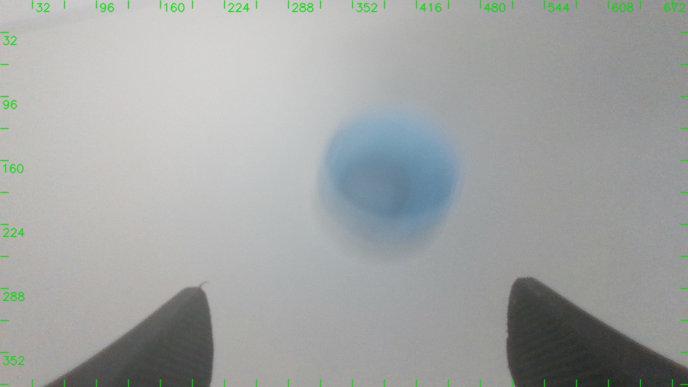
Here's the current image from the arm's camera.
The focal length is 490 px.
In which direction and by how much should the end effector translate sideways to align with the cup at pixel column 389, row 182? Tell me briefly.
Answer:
Looks like 27 millimetres to the right.
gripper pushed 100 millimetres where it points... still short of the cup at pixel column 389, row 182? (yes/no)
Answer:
yes
